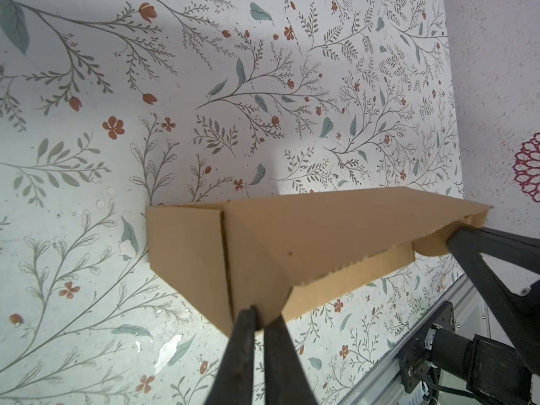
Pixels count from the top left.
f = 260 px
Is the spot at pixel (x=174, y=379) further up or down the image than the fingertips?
Down
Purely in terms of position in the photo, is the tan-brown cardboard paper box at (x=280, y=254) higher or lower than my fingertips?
Higher
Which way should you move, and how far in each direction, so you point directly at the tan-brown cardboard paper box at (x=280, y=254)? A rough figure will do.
Right: 6 mm and up: 22 mm
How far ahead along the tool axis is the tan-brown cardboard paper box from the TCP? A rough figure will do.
8 mm
